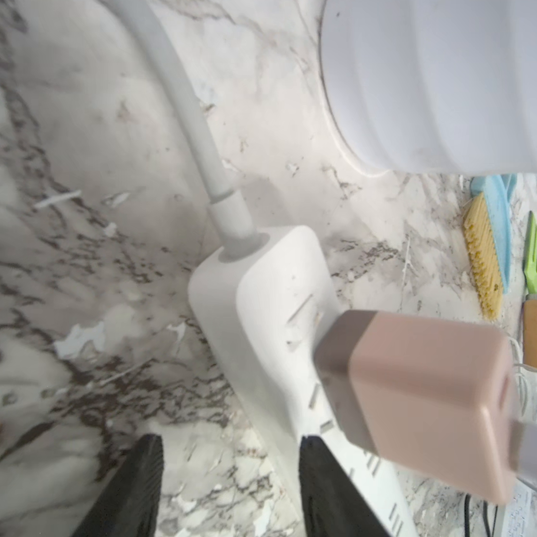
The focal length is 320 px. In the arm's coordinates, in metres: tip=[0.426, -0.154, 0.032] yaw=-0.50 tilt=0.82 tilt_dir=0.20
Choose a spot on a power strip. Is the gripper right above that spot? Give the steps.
Power strip: pixel (260, 291)
Where the gripper would land: (192, 424)
Gap right in the image: about -0.002 m
Gap up in the image: about 0.043 m
Image right, in the arm's axes = (cos(yaw), sin(yaw)) = (cos(-0.50), sin(-0.50)) = (0.878, -0.479)
Image up, in the arm's axes = (-sin(yaw), cos(yaw)) = (0.479, 0.878)
Move = gap right * image right + gap up * image up = -0.002 * (0.878, -0.479) + 0.043 * (0.479, 0.878) = (0.019, 0.039) m
Target = tip + move = (0.426, -0.154) + (0.019, 0.039) = (0.445, -0.115) m
Distance to move = sqrt(0.019^2 + 0.039^2) = 0.043 m
Lined up (within 0.02 m)? 0.043 >= 0.02, so no
